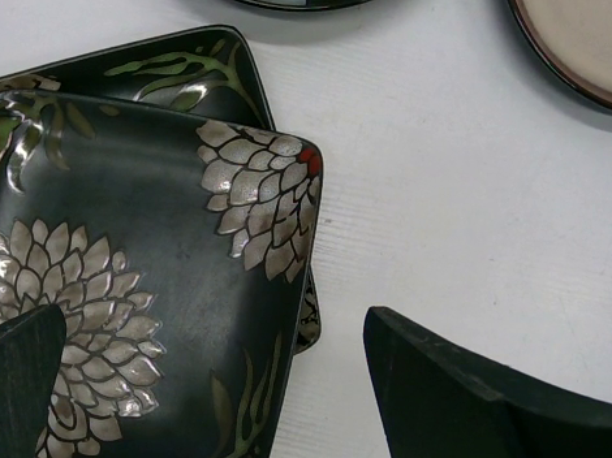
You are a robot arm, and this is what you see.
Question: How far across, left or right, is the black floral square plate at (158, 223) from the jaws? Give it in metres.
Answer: 0.037 m to the left

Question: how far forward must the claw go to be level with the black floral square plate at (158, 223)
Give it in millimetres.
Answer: Approx. 113 mm

